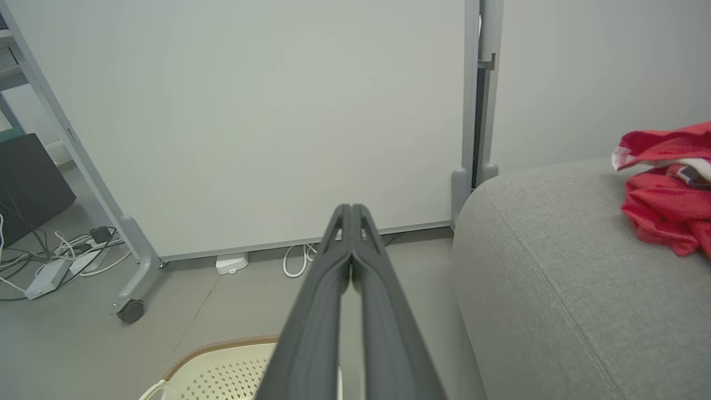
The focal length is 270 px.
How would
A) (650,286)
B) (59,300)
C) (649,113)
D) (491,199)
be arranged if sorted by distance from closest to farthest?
(650,286)
(491,199)
(649,113)
(59,300)

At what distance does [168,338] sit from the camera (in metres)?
0.68

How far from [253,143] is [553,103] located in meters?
0.72

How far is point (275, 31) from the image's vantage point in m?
0.55

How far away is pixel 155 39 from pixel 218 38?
136 millimetres

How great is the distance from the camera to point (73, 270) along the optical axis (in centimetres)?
98.6

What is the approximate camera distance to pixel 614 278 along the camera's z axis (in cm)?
22.5

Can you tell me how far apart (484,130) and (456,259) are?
0.35 meters

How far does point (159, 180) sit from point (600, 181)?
0.92 metres

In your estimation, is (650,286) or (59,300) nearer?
(650,286)

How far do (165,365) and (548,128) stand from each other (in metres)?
1.07

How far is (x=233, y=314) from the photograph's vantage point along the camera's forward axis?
2.328ft

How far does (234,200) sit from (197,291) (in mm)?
313

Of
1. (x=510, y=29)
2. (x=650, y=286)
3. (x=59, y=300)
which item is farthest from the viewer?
(x=59, y=300)

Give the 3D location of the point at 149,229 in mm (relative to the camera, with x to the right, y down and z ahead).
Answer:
(-607, 92, 799)

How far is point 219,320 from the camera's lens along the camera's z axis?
2.298ft

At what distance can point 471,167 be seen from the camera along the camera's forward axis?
2.311 feet

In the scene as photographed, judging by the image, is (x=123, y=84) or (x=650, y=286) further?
(x=123, y=84)

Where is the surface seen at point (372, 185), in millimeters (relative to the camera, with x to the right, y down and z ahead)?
(52, -34, 727)

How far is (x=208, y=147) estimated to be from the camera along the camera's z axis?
0.68 metres

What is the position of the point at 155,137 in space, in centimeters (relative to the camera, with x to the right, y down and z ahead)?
(-49.0, -15.1, 66.3)

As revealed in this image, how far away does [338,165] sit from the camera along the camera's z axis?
2.287 feet

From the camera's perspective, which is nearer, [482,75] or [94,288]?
[482,75]
